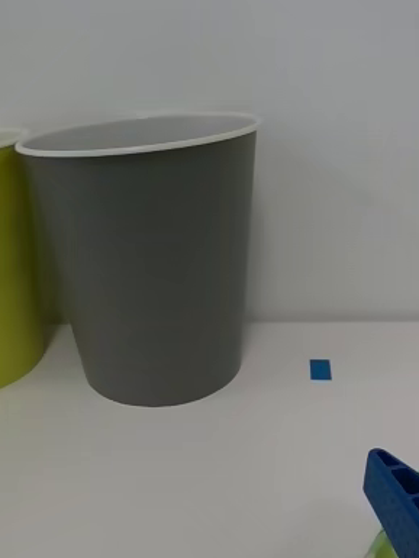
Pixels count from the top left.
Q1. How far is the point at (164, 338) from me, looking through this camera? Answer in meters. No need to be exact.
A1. 0.48

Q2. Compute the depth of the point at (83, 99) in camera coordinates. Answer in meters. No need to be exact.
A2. 0.59

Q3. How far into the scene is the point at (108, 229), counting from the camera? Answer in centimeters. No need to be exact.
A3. 43

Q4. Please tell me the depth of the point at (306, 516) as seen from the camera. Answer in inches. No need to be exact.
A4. 15

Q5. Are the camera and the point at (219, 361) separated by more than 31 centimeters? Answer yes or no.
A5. Yes

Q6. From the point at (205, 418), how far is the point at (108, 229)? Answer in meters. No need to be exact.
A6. 0.18

